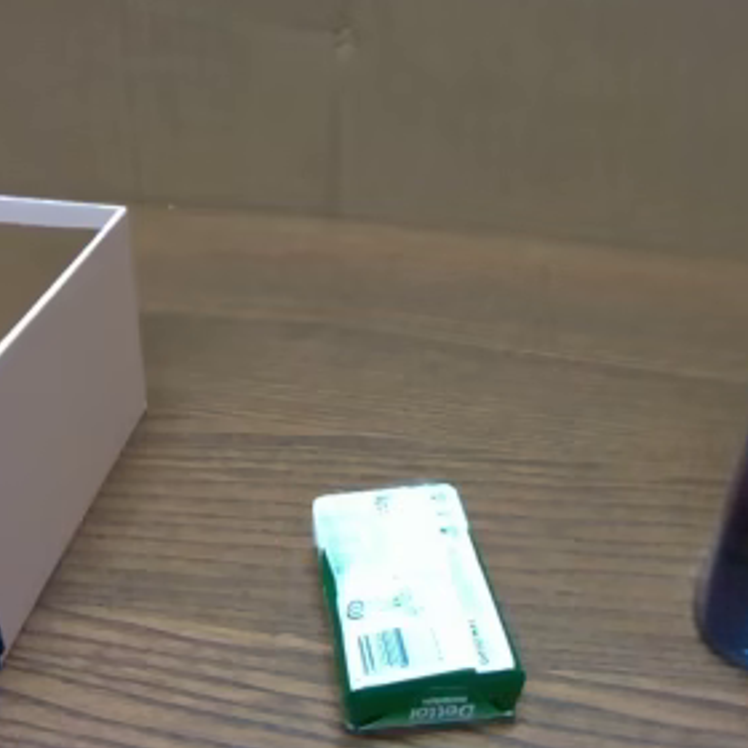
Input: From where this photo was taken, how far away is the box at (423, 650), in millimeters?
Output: 272 millimeters.
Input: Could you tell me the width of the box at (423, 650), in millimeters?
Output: 54 millimeters.
